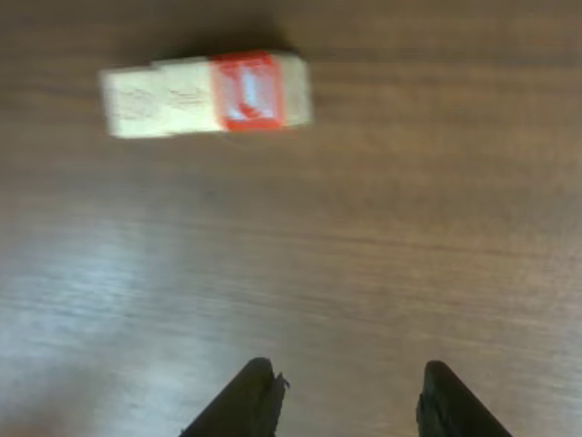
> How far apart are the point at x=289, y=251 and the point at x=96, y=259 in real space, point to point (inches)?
Approx. 5.1 inches.
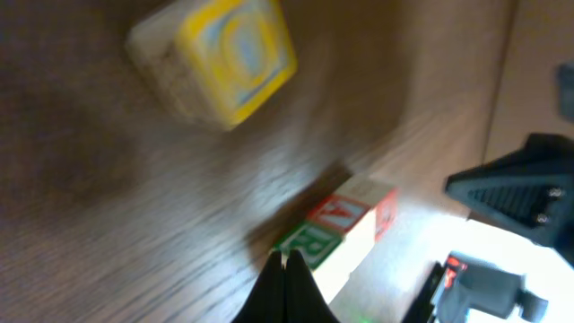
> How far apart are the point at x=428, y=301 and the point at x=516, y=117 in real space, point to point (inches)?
Approx. 18.2 inches.
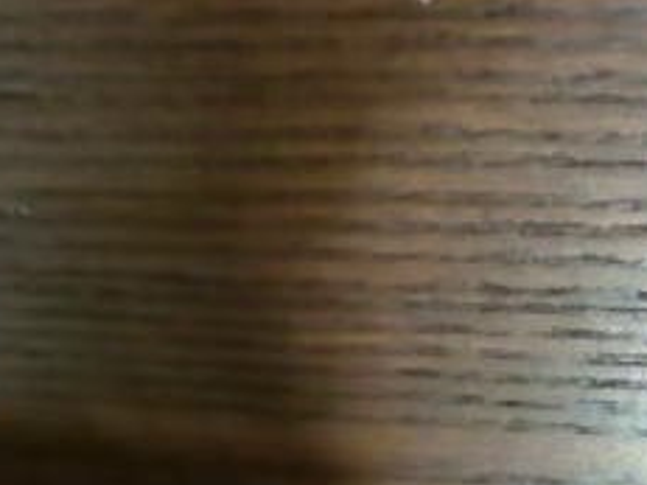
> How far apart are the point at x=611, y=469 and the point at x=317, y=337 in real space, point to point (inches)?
Approx. 1.2 inches.
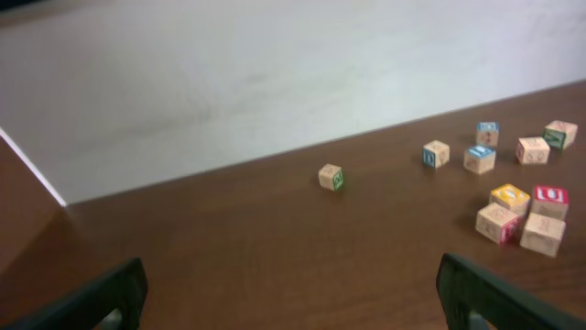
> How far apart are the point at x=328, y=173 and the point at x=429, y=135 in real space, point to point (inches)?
Approx. 9.4 inches.
